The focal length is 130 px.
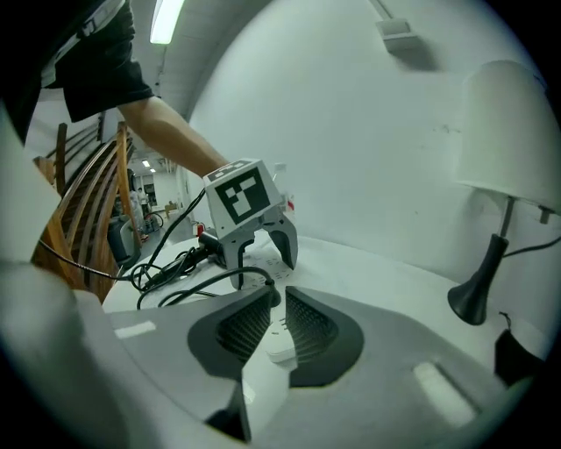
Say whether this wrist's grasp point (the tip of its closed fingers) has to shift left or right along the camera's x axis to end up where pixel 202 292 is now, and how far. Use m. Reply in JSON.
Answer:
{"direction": "left", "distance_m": 0.132}

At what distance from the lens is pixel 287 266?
248 mm

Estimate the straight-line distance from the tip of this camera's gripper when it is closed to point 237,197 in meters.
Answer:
0.092

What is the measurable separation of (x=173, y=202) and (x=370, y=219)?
5.604 m

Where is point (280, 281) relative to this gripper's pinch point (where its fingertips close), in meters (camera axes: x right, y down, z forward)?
(0.009, 0.045, 0.102)

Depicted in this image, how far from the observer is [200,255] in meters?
0.268

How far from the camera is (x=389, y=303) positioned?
6.22 inches

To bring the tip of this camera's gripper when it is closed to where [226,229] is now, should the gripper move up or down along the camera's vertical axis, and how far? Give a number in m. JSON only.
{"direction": "up", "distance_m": 0.046}

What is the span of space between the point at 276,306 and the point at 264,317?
0.262 feet

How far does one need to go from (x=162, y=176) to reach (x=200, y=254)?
17.825 ft

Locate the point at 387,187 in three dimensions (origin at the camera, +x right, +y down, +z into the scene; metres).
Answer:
(0.245, -0.081, 0.248)

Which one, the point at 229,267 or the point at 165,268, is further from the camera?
the point at 165,268

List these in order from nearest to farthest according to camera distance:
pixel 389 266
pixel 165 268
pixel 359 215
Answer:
pixel 165 268, pixel 389 266, pixel 359 215

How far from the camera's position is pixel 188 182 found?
2.289m

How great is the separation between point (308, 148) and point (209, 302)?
1.412ft

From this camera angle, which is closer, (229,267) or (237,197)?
(237,197)

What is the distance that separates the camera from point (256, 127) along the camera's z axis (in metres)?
0.516

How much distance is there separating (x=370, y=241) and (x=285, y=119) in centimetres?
47.5

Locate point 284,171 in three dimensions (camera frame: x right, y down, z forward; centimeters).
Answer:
(1.1, -12.7, 31.4)

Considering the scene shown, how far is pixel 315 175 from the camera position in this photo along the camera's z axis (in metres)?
0.381

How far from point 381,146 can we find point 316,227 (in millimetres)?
290

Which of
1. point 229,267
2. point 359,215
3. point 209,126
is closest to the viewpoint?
point 229,267

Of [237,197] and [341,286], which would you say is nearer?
[237,197]

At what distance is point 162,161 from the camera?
3514 millimetres

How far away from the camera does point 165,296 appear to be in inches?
7.53

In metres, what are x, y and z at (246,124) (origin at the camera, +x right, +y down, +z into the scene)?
(-0.165, -0.488, 0.562)

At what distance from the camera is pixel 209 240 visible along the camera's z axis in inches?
11.54
